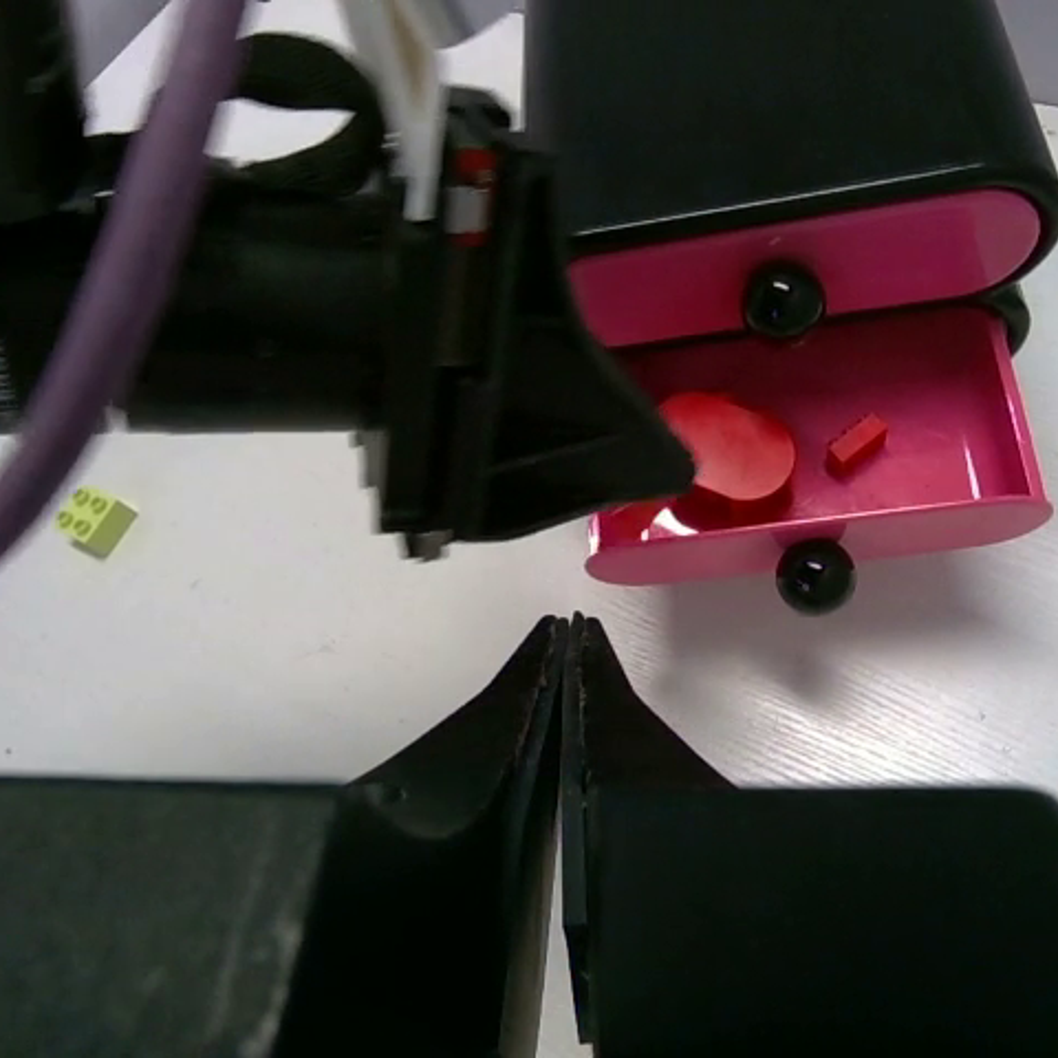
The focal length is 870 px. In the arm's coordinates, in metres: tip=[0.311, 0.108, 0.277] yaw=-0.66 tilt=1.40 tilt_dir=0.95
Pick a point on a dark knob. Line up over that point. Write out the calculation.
Dark knob: at (814, 571)
Where the gripper would land: (716, 867)
Offset right in the picture ≈ 0.050 m
Offset up in the picture ≈ 0.091 m
Picture right, in the arm's axes = (cos(yaw), sin(yaw)) = (cos(-0.66), sin(-0.66)) = (0.790, -0.613)
Picture up, in the arm's axes = (-sin(yaw), cos(yaw)) = (0.613, 0.790)
Move = offset right × picture right + offset up × picture up = 0.050 × (0.790, -0.613) + 0.091 × (0.613, 0.790) = (0.095, 0.041) m
Goal = tip + move = (0.311, 0.108) + (0.095, 0.041) = (0.406, 0.149) m
Distance to move = √(0.095² + 0.041²) = 0.103 m
Lined up before the move (within 0.02 m)? 0.103 ≥ 0.02, so no
